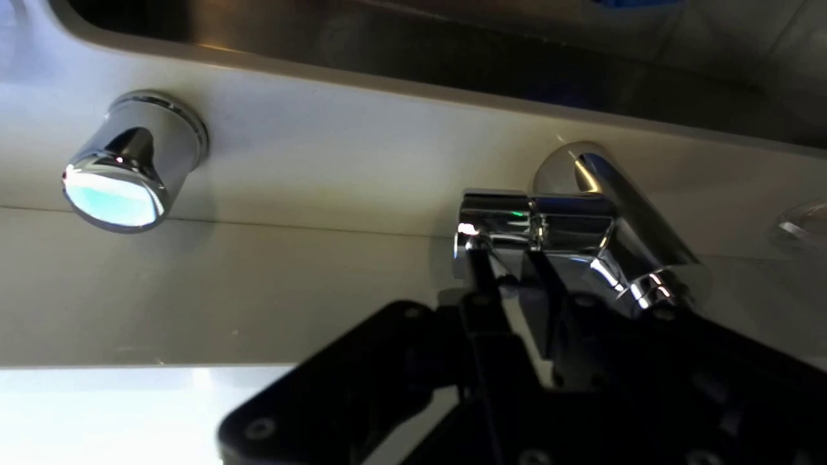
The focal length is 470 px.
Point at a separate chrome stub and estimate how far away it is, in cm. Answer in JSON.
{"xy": [138, 155], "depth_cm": 19.9}
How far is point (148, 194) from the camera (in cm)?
20.2
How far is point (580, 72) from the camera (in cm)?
42.3
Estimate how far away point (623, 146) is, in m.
0.304
